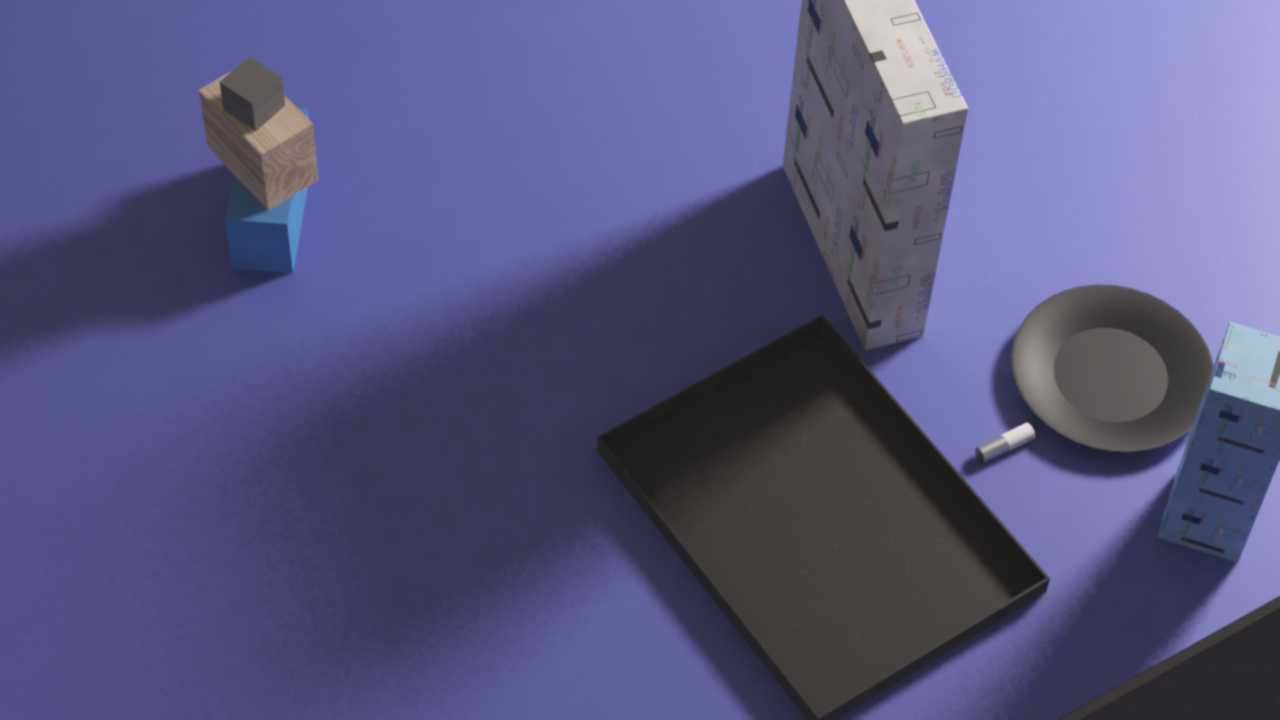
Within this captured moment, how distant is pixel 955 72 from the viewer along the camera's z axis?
2.517m

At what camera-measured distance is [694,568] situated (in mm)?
2199

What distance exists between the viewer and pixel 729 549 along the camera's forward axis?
221.9 centimetres

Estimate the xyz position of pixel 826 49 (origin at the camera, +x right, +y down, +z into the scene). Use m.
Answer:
(0.150, -0.250, 2.238)

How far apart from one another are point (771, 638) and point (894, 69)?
451mm

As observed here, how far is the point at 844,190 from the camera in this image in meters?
2.283

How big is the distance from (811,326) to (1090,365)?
236mm

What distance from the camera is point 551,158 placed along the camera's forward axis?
2446 mm

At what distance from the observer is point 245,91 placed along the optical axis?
7.373 feet

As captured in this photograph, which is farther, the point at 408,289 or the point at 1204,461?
the point at 408,289

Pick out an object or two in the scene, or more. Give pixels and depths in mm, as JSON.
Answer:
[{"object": "box", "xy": [1229, 448], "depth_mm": 2115}, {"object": "tray", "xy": [821, 519], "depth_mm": 2238}]

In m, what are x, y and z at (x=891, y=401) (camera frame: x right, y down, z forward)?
(0.207, 0.034, 2.288)

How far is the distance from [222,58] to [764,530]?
2.234 ft

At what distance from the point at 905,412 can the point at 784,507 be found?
0.429ft

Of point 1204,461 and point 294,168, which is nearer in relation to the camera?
point 1204,461

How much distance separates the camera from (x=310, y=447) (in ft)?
7.433

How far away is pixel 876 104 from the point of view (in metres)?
2.145

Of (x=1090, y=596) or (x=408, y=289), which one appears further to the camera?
(x=408, y=289)
